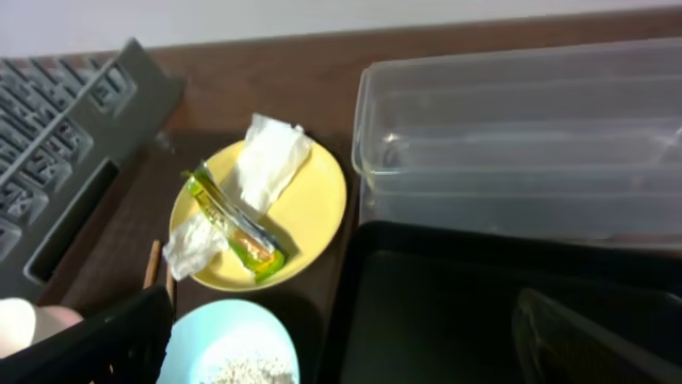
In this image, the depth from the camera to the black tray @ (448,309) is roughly 281 millimeters.
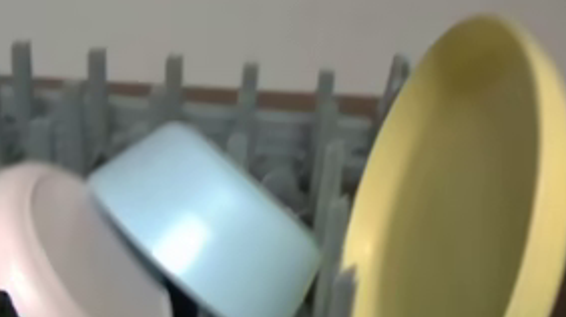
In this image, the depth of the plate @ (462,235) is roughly 292 millimeters.
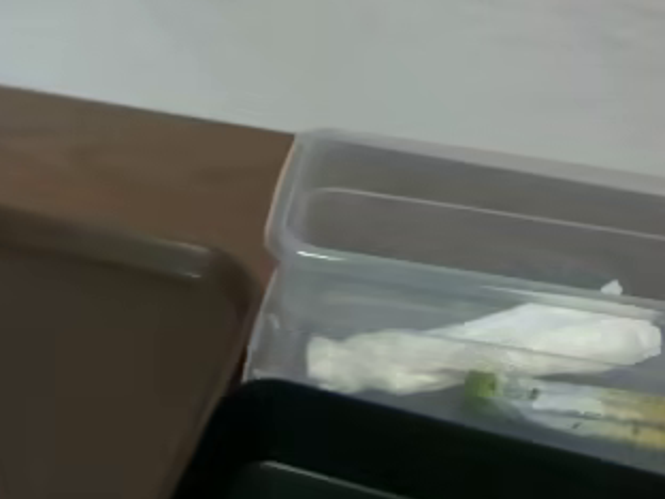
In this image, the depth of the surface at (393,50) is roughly 571 millimeters.
